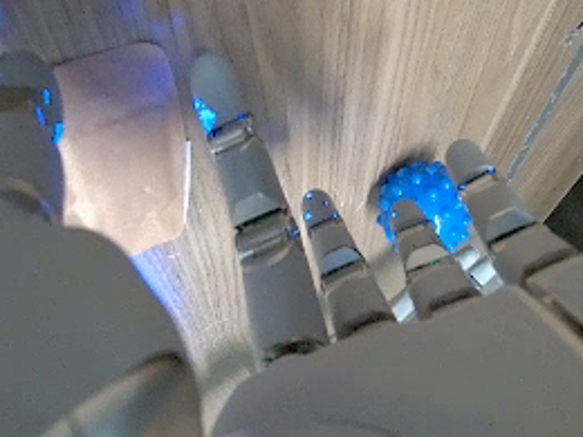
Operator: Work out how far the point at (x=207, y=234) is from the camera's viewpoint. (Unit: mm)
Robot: 256 millimetres
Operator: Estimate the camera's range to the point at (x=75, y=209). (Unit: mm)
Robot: 187 millimetres
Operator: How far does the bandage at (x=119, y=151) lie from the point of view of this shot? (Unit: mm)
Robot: 179 millimetres
